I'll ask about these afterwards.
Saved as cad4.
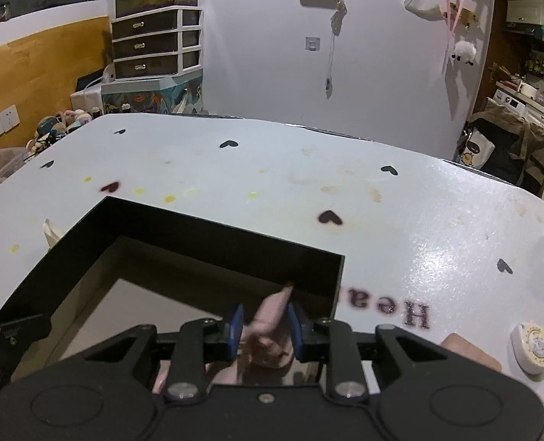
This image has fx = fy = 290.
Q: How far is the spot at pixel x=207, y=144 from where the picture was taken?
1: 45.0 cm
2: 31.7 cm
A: 1
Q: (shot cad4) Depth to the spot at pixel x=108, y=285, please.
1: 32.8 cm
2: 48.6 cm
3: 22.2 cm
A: 3
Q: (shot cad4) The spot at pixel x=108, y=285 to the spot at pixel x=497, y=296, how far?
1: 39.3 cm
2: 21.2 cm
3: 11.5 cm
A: 1
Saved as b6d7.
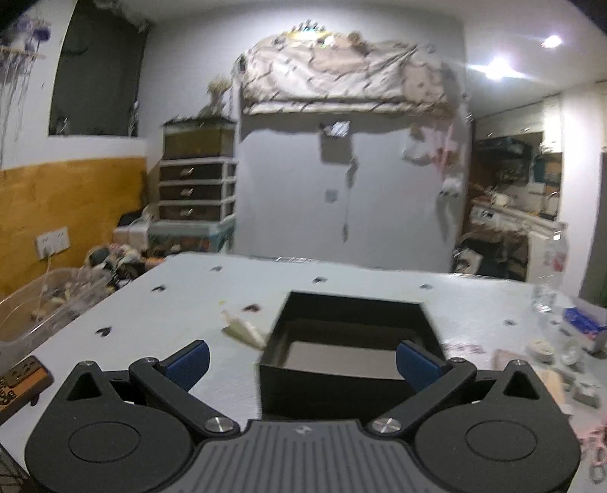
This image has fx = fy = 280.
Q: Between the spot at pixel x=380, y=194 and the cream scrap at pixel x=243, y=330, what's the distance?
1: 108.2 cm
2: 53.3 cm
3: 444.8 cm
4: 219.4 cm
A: 1
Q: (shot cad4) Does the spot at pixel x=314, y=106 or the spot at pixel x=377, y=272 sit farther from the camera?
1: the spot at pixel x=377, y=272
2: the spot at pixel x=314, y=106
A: 2
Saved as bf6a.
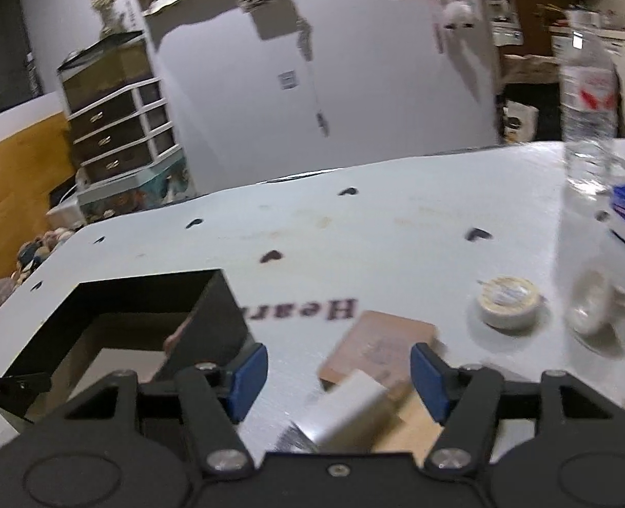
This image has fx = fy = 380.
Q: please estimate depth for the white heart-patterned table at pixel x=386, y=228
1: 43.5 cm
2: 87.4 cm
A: 1
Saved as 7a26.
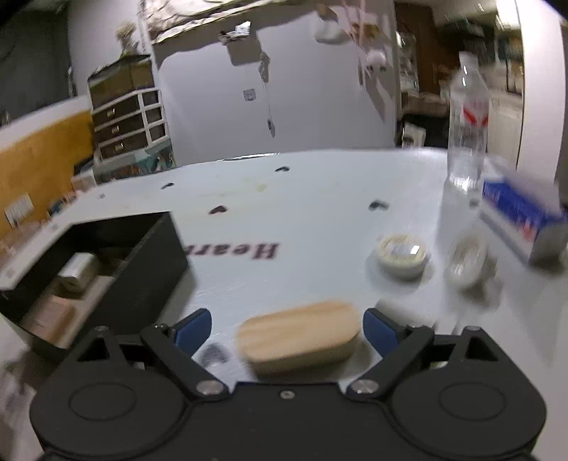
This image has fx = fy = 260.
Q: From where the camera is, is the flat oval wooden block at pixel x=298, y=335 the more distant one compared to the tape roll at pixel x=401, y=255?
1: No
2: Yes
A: 1
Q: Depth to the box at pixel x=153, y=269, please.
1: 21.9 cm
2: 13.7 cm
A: 1
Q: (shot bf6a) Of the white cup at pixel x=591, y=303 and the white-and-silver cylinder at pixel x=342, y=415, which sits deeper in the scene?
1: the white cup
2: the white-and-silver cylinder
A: 1
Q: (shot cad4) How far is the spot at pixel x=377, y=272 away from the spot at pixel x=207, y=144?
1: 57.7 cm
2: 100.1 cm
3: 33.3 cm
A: 3
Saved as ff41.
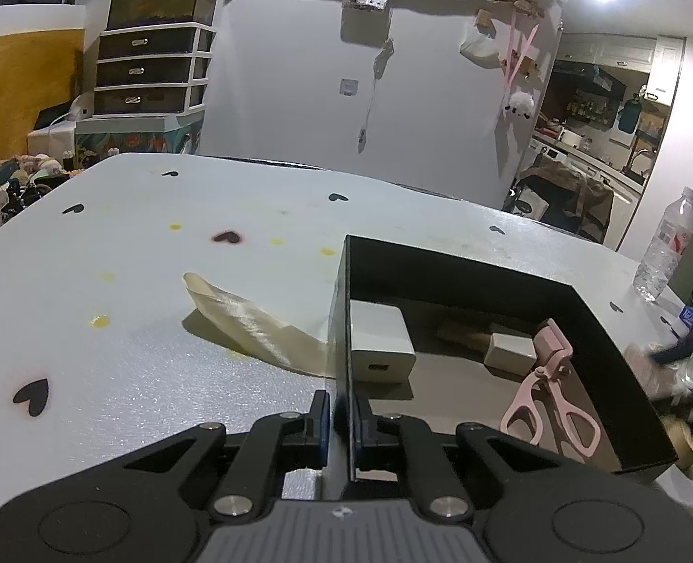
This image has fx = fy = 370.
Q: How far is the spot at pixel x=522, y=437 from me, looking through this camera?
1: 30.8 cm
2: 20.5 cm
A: 2
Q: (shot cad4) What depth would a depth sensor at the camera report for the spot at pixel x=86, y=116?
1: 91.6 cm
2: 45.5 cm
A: 1
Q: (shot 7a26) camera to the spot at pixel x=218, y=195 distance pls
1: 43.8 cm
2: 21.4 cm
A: 1
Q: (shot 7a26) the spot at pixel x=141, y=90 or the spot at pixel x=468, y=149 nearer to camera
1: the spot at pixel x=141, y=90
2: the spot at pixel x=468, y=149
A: 2
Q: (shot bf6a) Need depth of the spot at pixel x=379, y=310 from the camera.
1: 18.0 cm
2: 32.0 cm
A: 2
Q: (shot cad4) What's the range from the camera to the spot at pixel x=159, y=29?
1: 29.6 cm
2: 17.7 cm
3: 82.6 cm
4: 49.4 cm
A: 3
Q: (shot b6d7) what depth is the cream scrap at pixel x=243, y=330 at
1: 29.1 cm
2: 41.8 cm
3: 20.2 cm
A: 2
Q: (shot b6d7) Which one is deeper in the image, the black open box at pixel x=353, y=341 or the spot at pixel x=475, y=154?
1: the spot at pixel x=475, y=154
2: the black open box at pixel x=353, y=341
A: 1
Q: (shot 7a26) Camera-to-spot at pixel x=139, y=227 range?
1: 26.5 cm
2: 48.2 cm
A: 1
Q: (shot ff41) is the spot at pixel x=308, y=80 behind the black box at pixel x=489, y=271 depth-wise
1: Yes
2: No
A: 1
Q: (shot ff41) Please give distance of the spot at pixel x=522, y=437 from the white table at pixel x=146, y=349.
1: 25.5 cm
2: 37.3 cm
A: 1
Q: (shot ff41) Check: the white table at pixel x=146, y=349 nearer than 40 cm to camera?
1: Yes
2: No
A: 1
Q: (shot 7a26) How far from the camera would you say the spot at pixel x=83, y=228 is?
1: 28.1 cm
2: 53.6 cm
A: 1
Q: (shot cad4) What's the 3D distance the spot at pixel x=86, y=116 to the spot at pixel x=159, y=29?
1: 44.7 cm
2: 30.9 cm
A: 1
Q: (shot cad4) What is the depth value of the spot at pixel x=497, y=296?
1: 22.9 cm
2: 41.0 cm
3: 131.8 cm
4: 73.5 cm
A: 1
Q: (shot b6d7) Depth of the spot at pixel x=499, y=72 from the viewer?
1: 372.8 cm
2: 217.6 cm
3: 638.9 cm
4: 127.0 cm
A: 4
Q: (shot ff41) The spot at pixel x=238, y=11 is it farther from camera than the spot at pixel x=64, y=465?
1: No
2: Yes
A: 2
